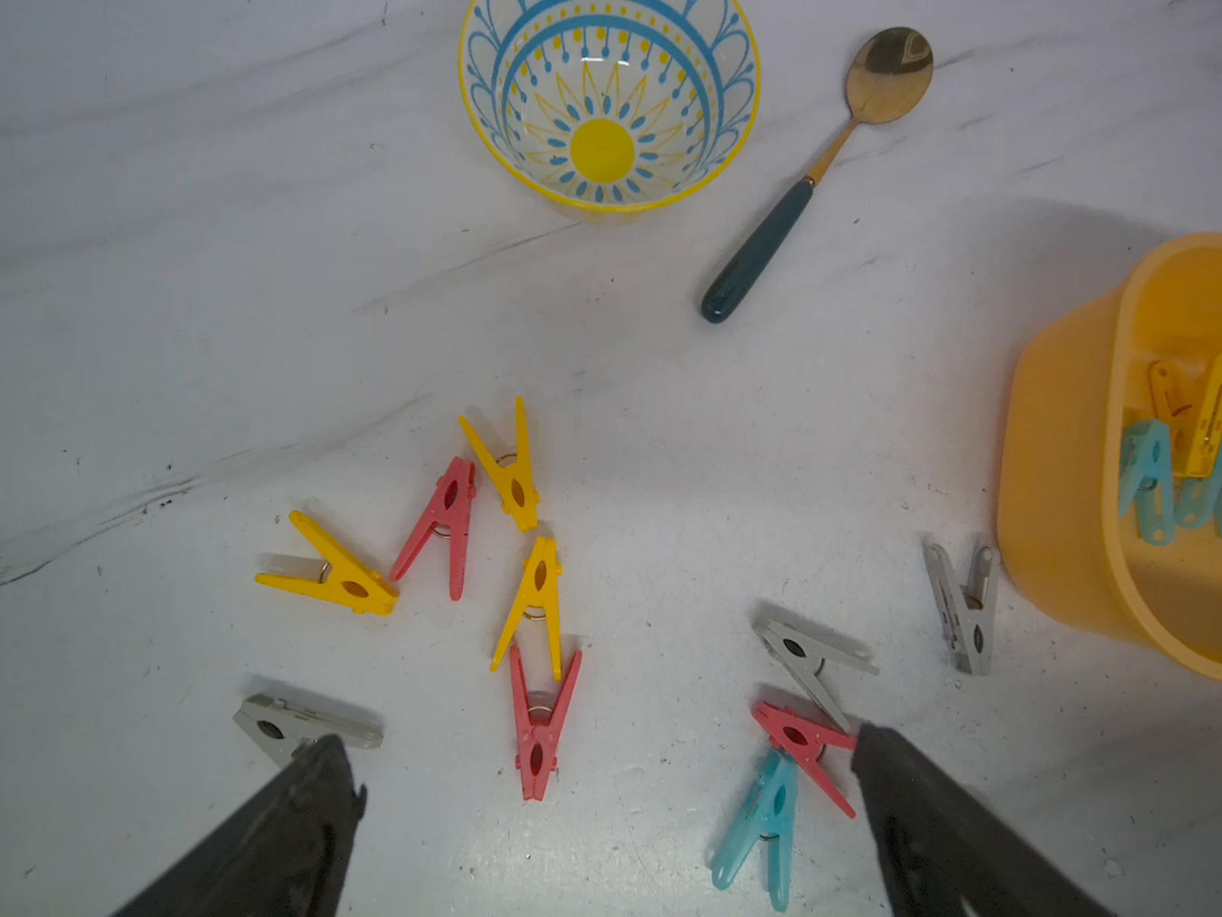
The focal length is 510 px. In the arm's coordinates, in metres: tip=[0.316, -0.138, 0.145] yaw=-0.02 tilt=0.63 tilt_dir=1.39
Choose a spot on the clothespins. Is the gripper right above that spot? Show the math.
Clothespins: at (536, 754)
Spot straight below the gripper: (553, 636)
Error right in the picture ≈ -0.007 m
Error up in the picture ≈ -0.045 m
Picture right, in the arm's axes = (cos(yaw), sin(yaw)) = (cos(-0.02), sin(-0.02)) = (1.000, -0.020)
Picture up, in the arm's axes = (-sin(yaw), cos(yaw)) = (0.020, 1.000)
Move = error right × picture right + error up × picture up = -0.007 × (1.000, -0.020) + (-0.045) × (0.020, 1.000) = (-0.008, -0.045) m
New position = tip + move = (0.316, -0.138) + (-0.008, -0.045) = (0.308, -0.183) m
Length of the move = √((-0.008)² + (-0.045)²) = 0.046 m
Lined up (within 0.02 m)? 0.046 ≥ 0.02, so no
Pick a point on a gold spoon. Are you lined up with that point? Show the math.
Gold spoon: at (788, 208)
Spot straight below the gripper: (553, 636)
Error right in the picture ≈ 0.112 m
Error up in the picture ≈ 0.185 m
Picture right, in the arm's axes = (cos(yaw), sin(yaw)) = (cos(-0.02), sin(-0.02)) = (1.000, -0.020)
Picture up, in the arm's axes = (-sin(yaw), cos(yaw)) = (0.020, 1.000)
Move = error right × picture right + error up × picture up = 0.112 × (1.000, -0.020) + 0.185 × (0.020, 1.000) = (0.116, 0.183) m
New position = tip + move = (0.316, -0.138) + (0.116, 0.183) = (0.432, 0.045) m
Length of the move = √(0.116² + 0.183²) = 0.217 m
Lined up (within 0.02 m)? 0.217 ≥ 0.02, so no
